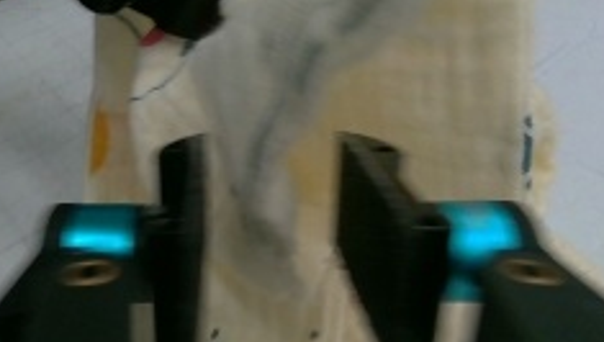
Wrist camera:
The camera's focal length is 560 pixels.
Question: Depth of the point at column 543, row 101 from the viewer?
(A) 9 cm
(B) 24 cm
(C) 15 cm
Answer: B

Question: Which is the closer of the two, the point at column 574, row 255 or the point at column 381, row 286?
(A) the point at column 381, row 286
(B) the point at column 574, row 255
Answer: A

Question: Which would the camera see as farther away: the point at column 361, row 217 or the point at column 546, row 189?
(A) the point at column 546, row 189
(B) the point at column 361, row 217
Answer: A

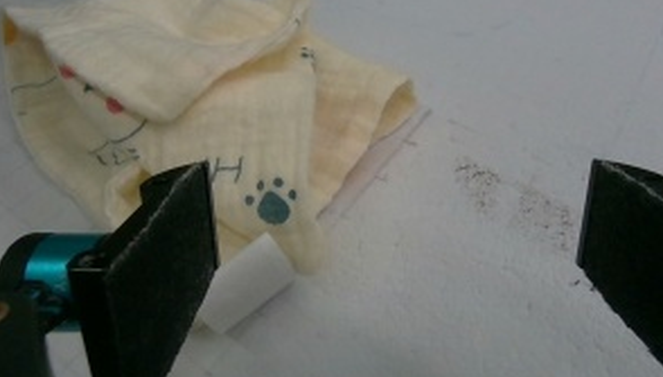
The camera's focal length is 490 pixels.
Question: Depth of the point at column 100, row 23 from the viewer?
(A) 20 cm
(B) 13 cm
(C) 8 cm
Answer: A

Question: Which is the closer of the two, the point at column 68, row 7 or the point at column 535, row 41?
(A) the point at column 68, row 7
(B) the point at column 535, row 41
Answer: A

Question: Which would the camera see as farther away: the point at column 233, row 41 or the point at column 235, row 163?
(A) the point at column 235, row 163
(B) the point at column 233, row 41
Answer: B

